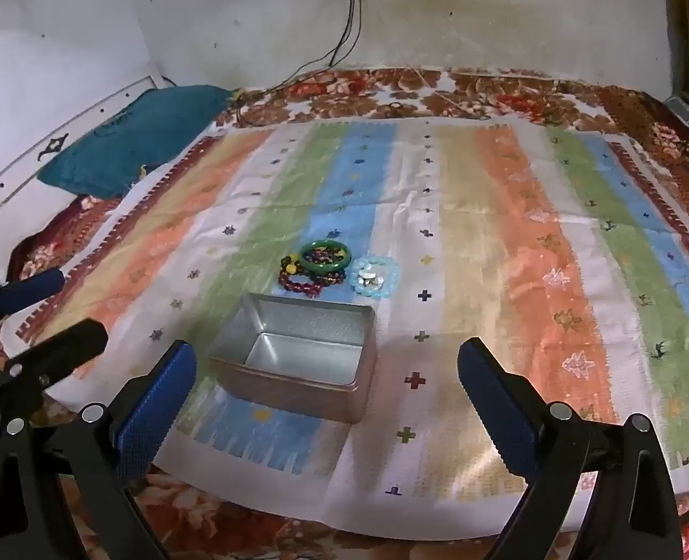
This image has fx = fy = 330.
Tell me how far into the scene the surface at (525, 316) sits, measured from the camera.
A. 137cm
B. 35cm
C. 272cm
D. 69cm
-> B.
Tell me how far into the scene the surface at (188, 502) sits, measured from the camera.
A. 22cm
B. 9cm
C. 14cm
-> A.
Tell me how far into the scene the surface at (490, 205) sits, measured from the camera.
A. 49cm
B. 18cm
C. 30cm
-> A.
Tell me how far into the scene the surface at (152, 112) sits, measured from the camera.
A. 38cm
B. 56cm
C. 83cm
-> C.
Tell me how far into the scene the surface at (272, 384) sits, measured from the camera.
A. 27cm
B. 15cm
C. 8cm
D. 50cm
-> A.
Tell me how far into the scene the surface at (586, 240) sits, measured from the camera.
A. 41cm
B. 15cm
C. 9cm
D. 25cm
-> A.
